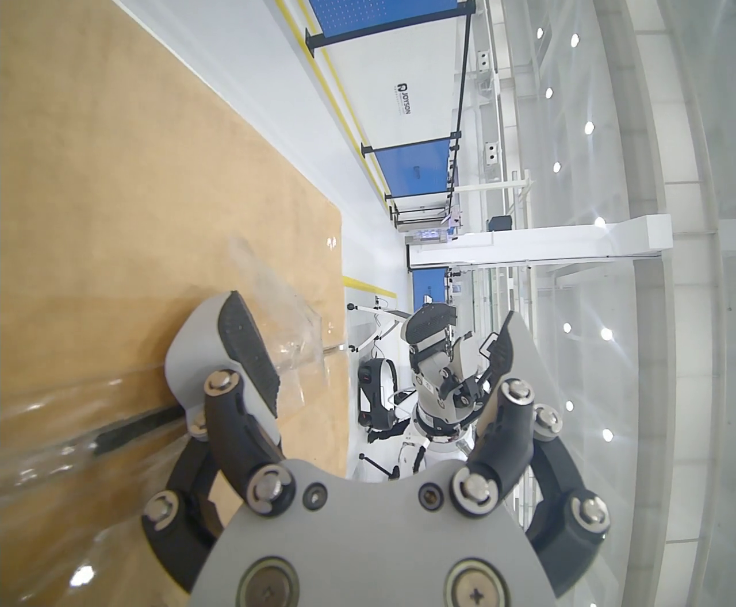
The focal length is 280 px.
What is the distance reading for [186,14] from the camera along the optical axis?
923mm

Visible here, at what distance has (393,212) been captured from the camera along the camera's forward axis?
5.221 meters

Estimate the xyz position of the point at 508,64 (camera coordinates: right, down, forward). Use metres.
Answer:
(3.176, -5.761, 6.214)

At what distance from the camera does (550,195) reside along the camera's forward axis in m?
6.671

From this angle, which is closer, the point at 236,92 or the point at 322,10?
the point at 236,92

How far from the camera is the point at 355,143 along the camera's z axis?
9.967 ft

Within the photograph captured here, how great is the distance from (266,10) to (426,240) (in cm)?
553.8

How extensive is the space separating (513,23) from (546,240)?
5.274m

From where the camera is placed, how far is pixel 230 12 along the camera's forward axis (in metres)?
1.153

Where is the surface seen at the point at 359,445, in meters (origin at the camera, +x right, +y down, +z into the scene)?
(-0.154, 1.434, 2.752)

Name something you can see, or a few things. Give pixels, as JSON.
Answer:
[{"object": "clear plastic tape", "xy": [275, 329]}]

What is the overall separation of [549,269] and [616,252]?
1759mm

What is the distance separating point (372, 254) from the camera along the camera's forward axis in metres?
3.796

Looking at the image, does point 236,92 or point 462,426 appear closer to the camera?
point 462,426

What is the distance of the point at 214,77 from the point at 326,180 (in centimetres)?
122.0

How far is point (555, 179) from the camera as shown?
660.1cm

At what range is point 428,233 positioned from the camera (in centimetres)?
635.9

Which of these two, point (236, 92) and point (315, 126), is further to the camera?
point (315, 126)
